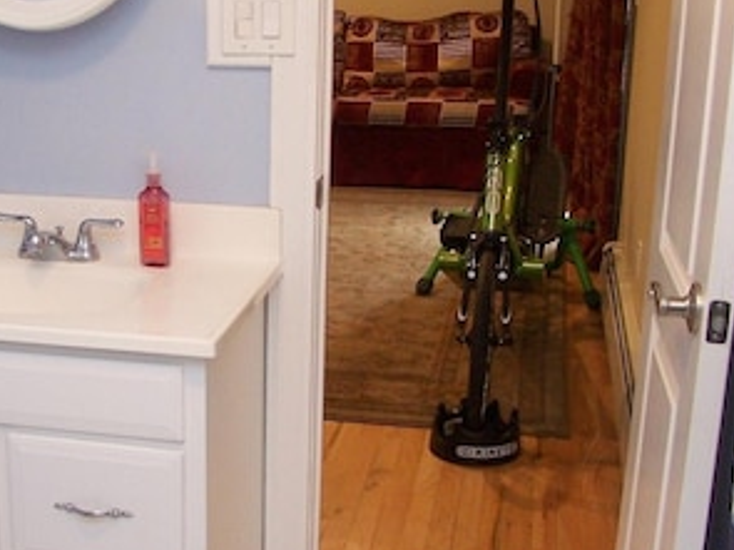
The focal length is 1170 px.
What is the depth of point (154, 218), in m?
2.096
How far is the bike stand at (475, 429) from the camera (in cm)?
318.8
